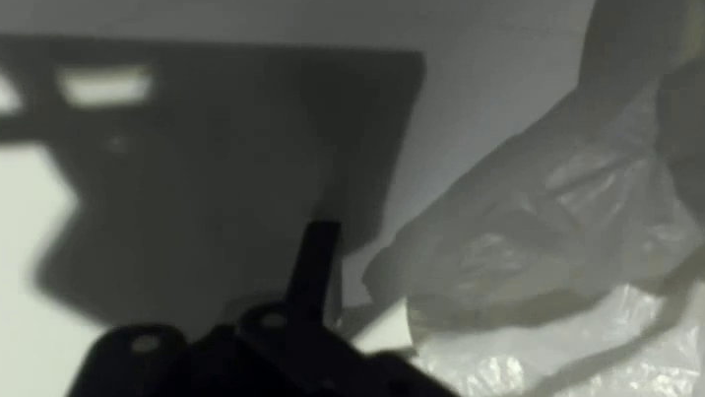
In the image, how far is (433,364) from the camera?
19.0 cm

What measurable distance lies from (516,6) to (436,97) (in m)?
0.03

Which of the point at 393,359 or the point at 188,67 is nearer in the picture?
the point at 393,359

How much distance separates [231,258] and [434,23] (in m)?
0.07

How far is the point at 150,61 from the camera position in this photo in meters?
0.13

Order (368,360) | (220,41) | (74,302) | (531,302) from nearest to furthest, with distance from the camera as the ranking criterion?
(368,360), (220,41), (74,302), (531,302)

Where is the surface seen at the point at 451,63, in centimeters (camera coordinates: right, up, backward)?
(2.0, 2.8, -14.7)

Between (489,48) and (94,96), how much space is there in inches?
3.05

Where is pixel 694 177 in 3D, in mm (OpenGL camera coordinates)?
(84, 5, -172)

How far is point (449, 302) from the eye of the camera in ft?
0.60

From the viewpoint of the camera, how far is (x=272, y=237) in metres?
0.16

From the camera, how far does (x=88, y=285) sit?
0.519ft

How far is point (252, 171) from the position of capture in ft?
0.50

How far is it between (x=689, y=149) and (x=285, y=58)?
10.0 centimetres

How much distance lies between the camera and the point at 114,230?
15.1 cm

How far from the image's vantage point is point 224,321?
17.3 centimetres

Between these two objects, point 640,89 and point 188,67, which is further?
point 640,89

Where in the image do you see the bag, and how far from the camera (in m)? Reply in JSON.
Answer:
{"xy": [544, 215], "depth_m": 0.175}
